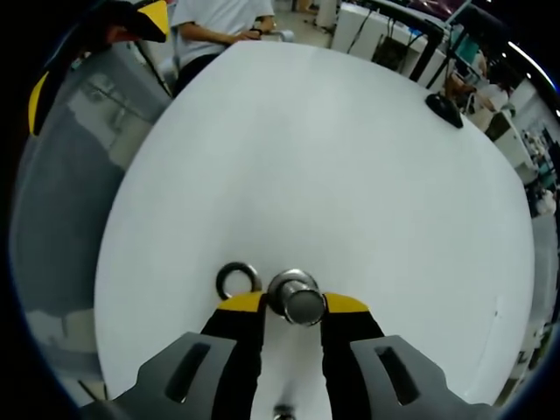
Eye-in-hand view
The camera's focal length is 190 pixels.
Which one is closer up, the surface at <309, 95> or the surface at <199, 157>?
Answer:
Pretty sure it's the surface at <199, 157>.
Which one is closer up, the surface at <256, 253> or the surface at <193, 86>?
Answer:
Pretty sure it's the surface at <256, 253>.
Straight-line distance, the surface at <256, 253> to the surface at <366, 229>?
Answer:
The distance is about 9.3 cm.
What's the depth of the surface at <366, 229> in this frame?
Answer:
Close to 14.8 cm.
Is the camera more than 6.1 cm away from the surface at <362, 230>? Return a boolean.
Answer:
true
depth of the surface at <429, 231>
Answer:
It's roughly 15.1 cm from the lens.
